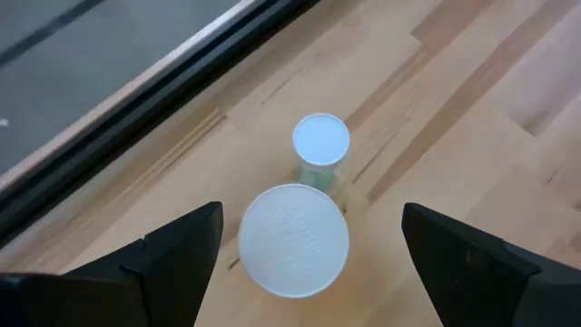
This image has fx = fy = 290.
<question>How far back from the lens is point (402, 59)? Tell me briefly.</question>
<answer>The depth of point (402, 59) is 8.8 inches.</answer>
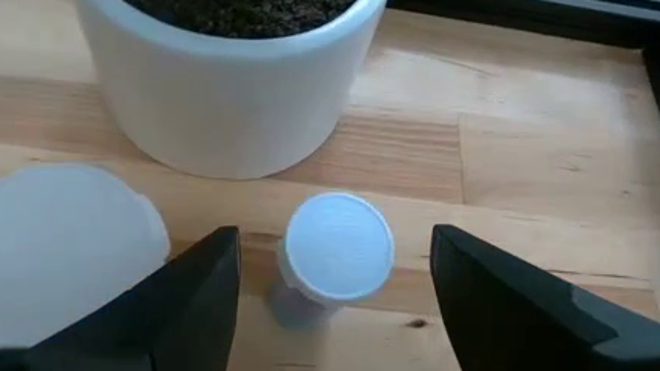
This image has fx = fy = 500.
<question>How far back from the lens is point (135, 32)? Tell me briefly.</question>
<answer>The depth of point (135, 32) is 4.8 inches.</answer>
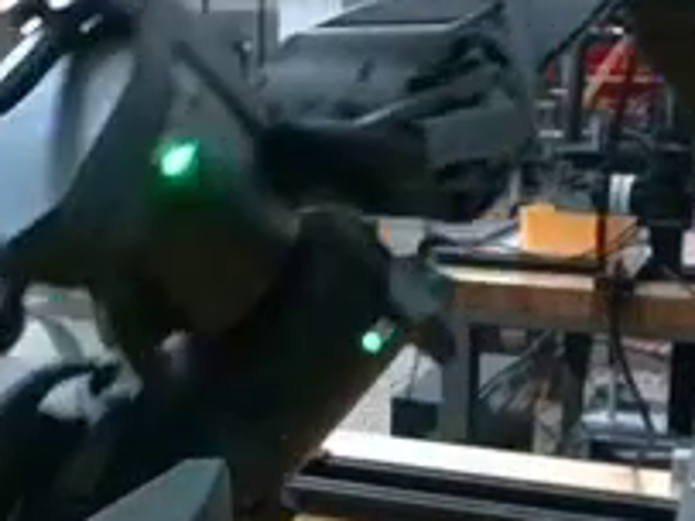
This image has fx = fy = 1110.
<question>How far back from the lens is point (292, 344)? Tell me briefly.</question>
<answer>The depth of point (292, 344) is 11.1 inches.</answer>
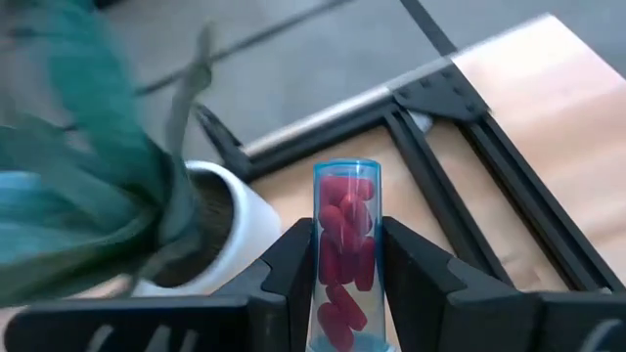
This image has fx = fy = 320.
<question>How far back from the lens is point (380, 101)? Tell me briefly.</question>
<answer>The depth of point (380, 101) is 11.4 inches.</answer>
